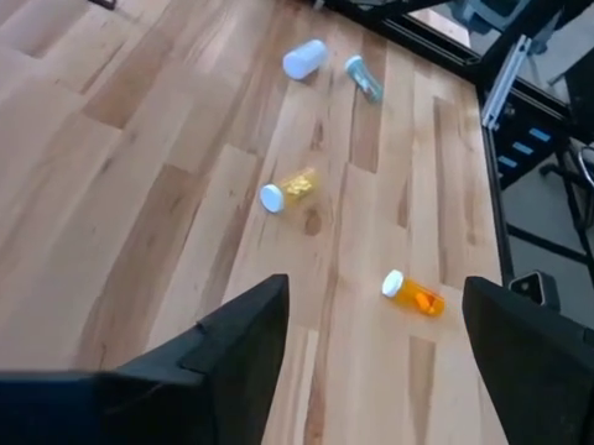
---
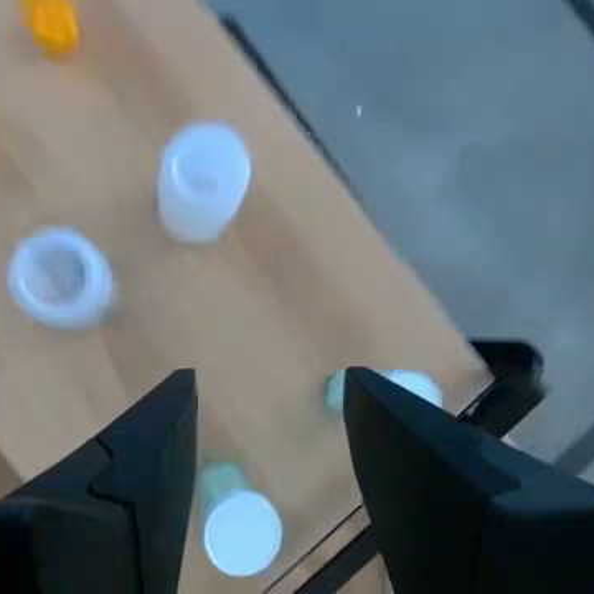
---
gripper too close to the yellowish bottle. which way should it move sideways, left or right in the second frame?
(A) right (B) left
A
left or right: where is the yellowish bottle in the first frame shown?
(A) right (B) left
A
